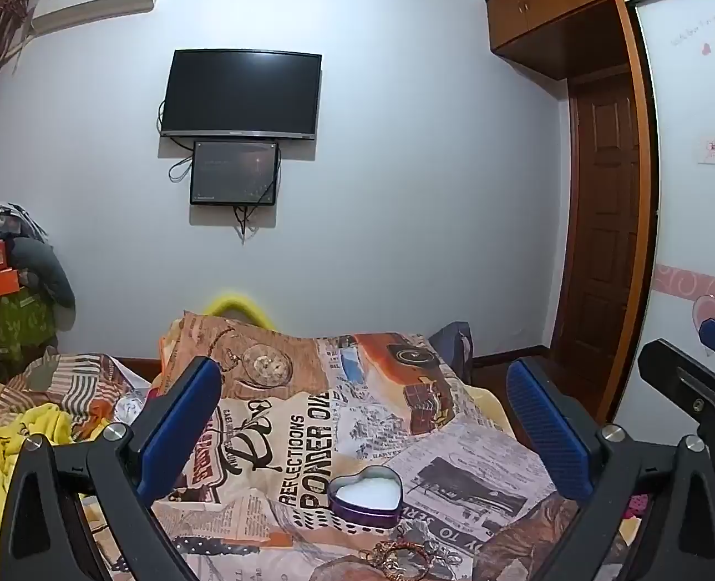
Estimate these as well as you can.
Looking at the spot at x=308, y=400 and the spot at x=549, y=199, the camera sits closer to the spot at x=308, y=400.
Looking through the camera, the spot at x=358, y=130 is about 1.53 m away.
Between the spot at x=234, y=349 and the spot at x=399, y=95, the lens is nearest to the spot at x=234, y=349.
The photo places the spot at x=440, y=464 at a depth of 0.47 m.
The camera depth at the spot at x=530, y=293 is 2.09 m.
